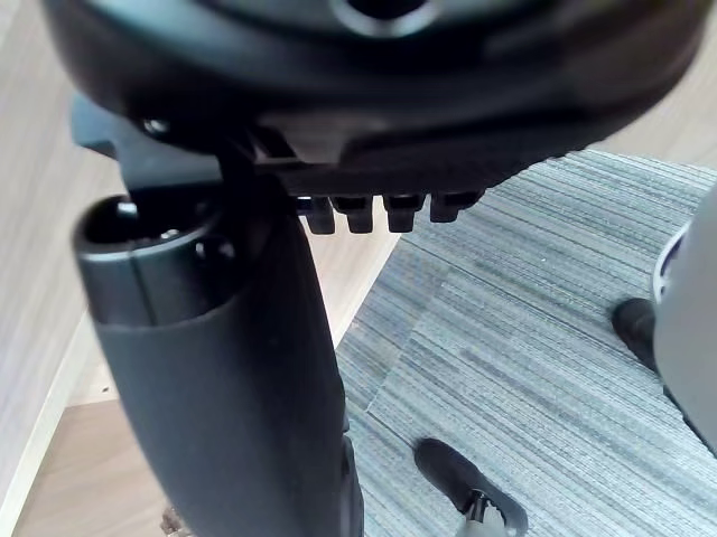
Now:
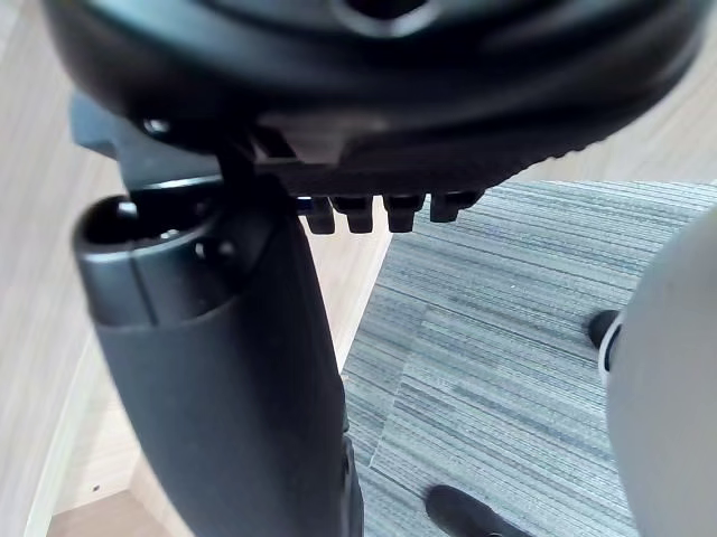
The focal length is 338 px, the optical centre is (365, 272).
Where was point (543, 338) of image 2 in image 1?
[563, 316]
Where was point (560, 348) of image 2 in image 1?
[579, 329]
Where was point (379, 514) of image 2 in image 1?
[368, 454]
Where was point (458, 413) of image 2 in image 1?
[462, 375]
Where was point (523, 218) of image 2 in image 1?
[569, 190]
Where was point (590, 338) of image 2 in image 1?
[613, 323]
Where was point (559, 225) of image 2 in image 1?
[606, 203]
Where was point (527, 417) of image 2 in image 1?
[529, 390]
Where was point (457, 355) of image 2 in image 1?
[471, 320]
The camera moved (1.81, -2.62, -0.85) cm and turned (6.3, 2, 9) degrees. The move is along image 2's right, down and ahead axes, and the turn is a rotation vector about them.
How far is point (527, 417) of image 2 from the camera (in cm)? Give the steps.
Same point in image 1: (529, 390)
Lens distortion: small
With the camera's turn undone = (529, 390) rotated by (-6.3, -2, -9) degrees = (541, 403)
Shift in x = 541 − 527 = 14 px
Pixels from centre = 541 − 365 = 176 px
Depth = (focal length × move right − pixels from centre × move ahead) / shift = (338 × 1.81 − 176 × (-0.85)) / 14 = (611.78 − (-149.6)) / 14 = 761.38 / 14 = 54.4 cm
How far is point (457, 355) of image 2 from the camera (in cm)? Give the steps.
Same point in image 1: (471, 320)
Lens distortion: small
With the camera's turn undone = (471, 320) rotated by (-6.3, -2, -9) degrees = (469, 341)
Shift in y = 341 − 355 = -14 px
Pixels from centre = 341 − 272 = 69 px
Depth = (focal length × move down − pixels from centre × move ahead) / shift = (338 × (-2.62) − 69 × (-0.85)) / (-14) = (-885.56 − (-58.65)) / (-14) = -826.91 / (-14) = 59.1 cm
